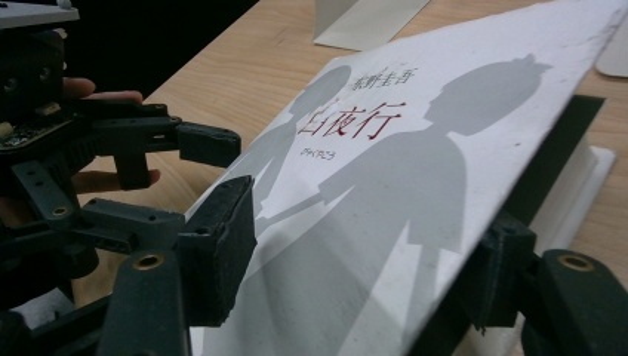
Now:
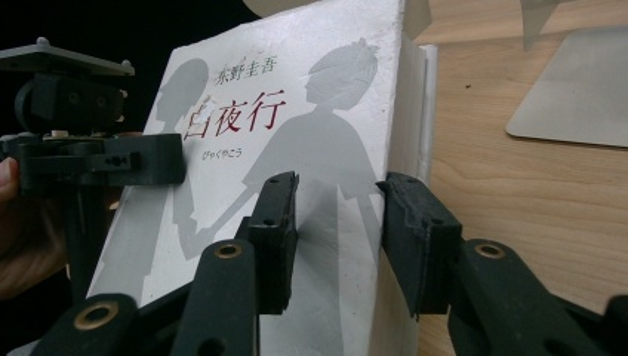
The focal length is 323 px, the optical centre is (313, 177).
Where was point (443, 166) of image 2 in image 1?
hidden
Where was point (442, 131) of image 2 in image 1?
hidden
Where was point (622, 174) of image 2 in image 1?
out of view
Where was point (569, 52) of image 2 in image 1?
out of view
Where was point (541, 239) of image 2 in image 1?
out of view
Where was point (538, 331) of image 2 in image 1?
on the gripper
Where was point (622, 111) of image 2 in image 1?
out of view
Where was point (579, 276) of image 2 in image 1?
out of view
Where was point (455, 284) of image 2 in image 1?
on the gripper
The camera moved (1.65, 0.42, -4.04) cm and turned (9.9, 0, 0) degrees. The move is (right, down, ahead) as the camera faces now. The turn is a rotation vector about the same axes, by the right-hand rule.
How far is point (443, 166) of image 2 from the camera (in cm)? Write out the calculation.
Match in image 1: hidden, so can't triangulate
Depth ≈ 21.3 cm
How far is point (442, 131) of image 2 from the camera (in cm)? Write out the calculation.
Match in image 1: hidden, so can't triangulate
Depth ≈ 24.0 cm
